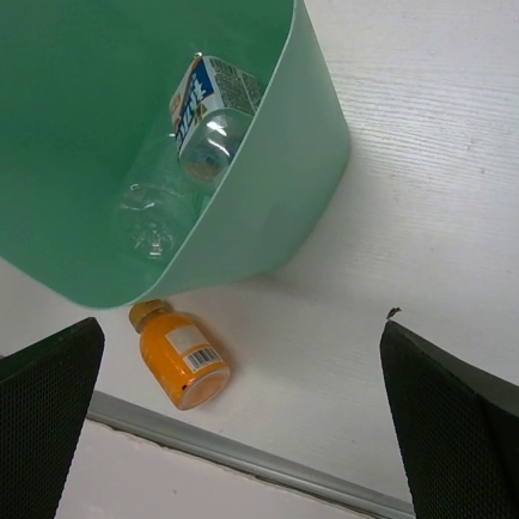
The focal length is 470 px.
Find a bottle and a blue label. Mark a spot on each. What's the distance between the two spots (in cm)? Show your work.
Bottle: at (183, 361), depth ≈ 43.5 cm
Blue label: at (200, 86), depth ≈ 32.7 cm
Offset in the image plane ≈ 21.4 cm
Depth offset = 43.5 − 32.7 = 10.8 cm
Straight-line distance = √(offset in the image plane² + depth offset²) = √(21.4² + 10.8²) = 24.0 cm
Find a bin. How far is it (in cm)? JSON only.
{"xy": [48, 84], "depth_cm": 33.9}
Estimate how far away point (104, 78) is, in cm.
37.2
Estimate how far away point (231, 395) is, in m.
0.494
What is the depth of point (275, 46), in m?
0.323
